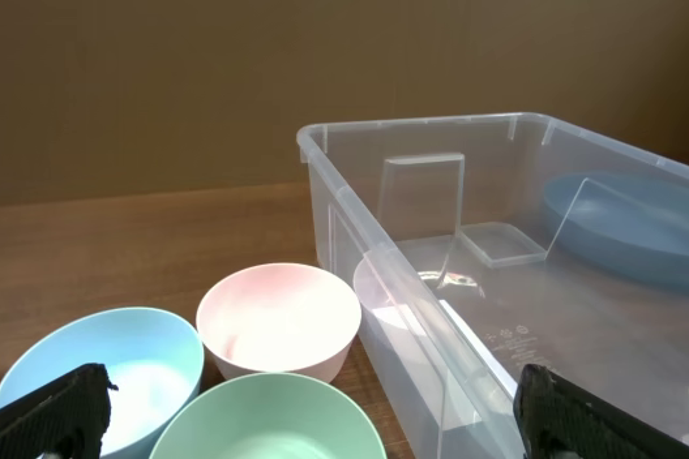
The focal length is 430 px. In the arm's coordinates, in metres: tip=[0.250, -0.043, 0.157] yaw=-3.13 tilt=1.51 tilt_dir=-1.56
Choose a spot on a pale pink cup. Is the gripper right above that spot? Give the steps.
Pale pink cup: at (278, 318)
Going straight down, the gripper lands: below the picture
Offset right in the picture ≈ -0.030 m
Offset up in the picture ≈ 0.210 m
Picture right, in the arm's axes = (cos(yaw), sin(yaw)) = (cos(-3.13), sin(-3.13)) = (-1.000, -0.012)
Picture up, in the arm's axes = (-sin(yaw), cos(yaw)) = (0.012, -1.000)
Move = offset right × picture right + offset up × picture up = -0.030 × (-1.000, -0.012) + 0.210 × (0.012, -1.000) = (0.033, -0.210) m
New position = tip + move = (0.250, -0.043) + (0.033, -0.210) = (0.283, -0.253) m
Distance to move = √(0.033² + (-0.210)²) = 0.213 m
Lined up (within 0.02 m)? 0.213 ≥ 0.02, so no
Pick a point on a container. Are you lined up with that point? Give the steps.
Container: at (272, 421)
Going straight down, the gripper lands: below the picture
Offset right in the picture ≈ -0.026 m
Offset up in the picture ≈ 0.104 m
Picture right, in the arm's axes = (cos(yaw), sin(yaw)) = (cos(-3.13), sin(-3.13)) = (-1.000, -0.012)
Picture up, in the arm's axes = (-sin(yaw), cos(yaw)) = (0.012, -1.000)
Move = offset right × picture right + offset up × picture up = -0.026 × (-1.000, -0.012) + 0.104 × (0.012, -1.000) = (0.027, -0.104) m
New position = tip + move = (0.250, -0.043) + (0.027, -0.104) = (0.277, -0.147) m
Distance to move = √(0.027² + (-0.104)²) = 0.107 m
Lined up (within 0.02 m)? 0.107 ≥ 0.02, so no
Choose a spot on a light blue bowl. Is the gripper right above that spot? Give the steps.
Light blue bowl: at (138, 339)
Going straight down, the gripper lands: below the picture
Offset right in the picture ≈ -0.130 m
Offset up in the picture ≈ 0.169 m
Picture right, in the arm's axes = (cos(yaw), sin(yaw)) = (cos(-3.13), sin(-3.13)) = (-1.000, -0.012)
Picture up, in the arm's axes = (-sin(yaw), cos(yaw)) = (0.012, -1.000)
Move = offset right × picture right + offset up × picture up = -0.130 × (-1.000, -0.012) + 0.169 × (0.012, -1.000) = (0.132, -0.167) m
New position = tip + move = (0.250, -0.043) + (0.132, -0.167) = (0.382, -0.210) m
Distance to move = √(0.132² + (-0.167)²) = 0.213 m
Lined up (within 0.02 m)? 0.213 ≥ 0.02, so no
